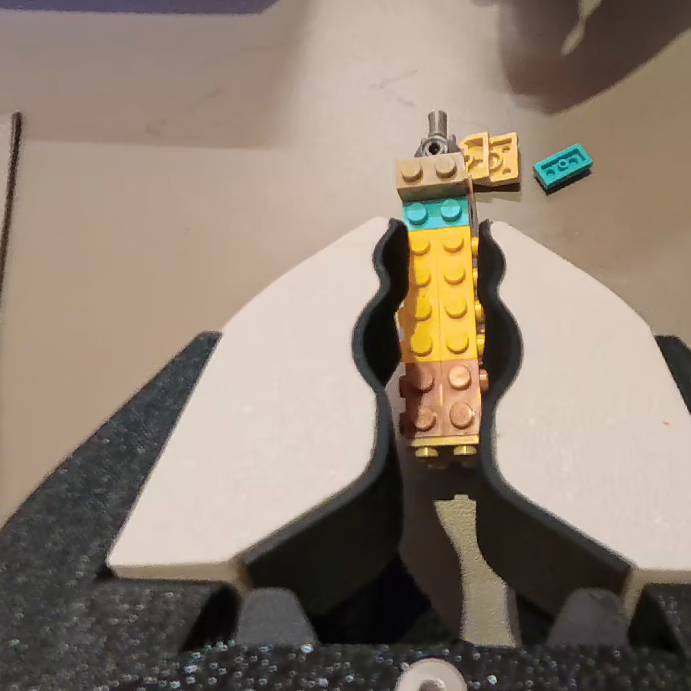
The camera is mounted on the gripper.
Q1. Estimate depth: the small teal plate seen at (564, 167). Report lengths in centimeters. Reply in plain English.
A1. The small teal plate seen at (564, 167) appears at a camera distance of 16.8 centimeters.

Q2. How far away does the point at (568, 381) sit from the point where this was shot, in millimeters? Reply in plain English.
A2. The range from the camera to the point at (568, 381) is 82 millimeters.

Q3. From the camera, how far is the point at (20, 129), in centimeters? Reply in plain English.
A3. The point at (20, 129) sits 22.1 centimeters from the camera.

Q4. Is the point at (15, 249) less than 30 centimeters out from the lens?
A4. yes

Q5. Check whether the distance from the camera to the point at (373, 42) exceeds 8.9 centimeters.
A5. yes

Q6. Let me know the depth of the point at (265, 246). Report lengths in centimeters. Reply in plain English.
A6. The camera sees the point at (265, 246) at a depth of 18.6 centimeters.

